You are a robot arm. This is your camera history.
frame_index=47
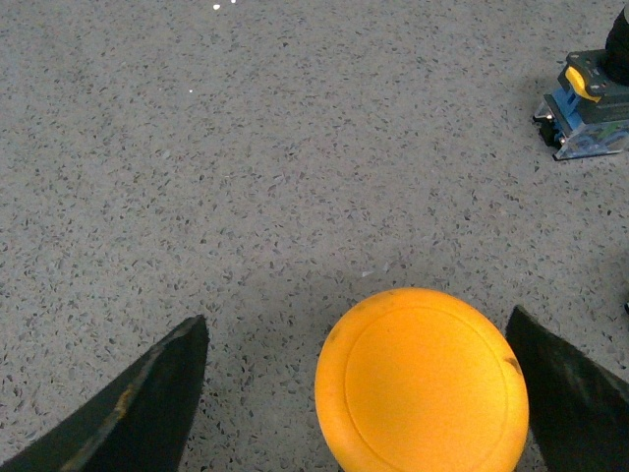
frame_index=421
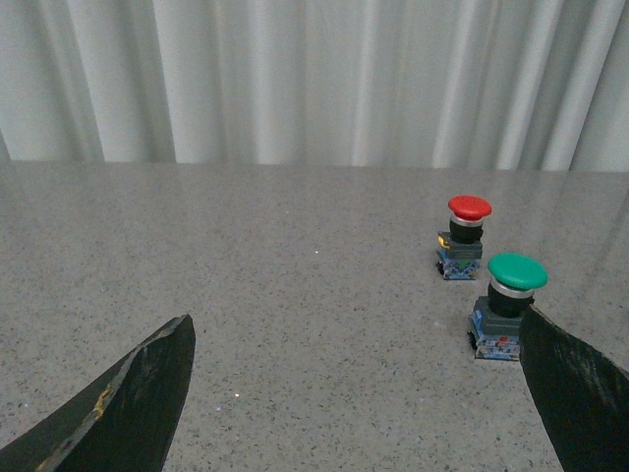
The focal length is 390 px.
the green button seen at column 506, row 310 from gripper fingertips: 8 inches
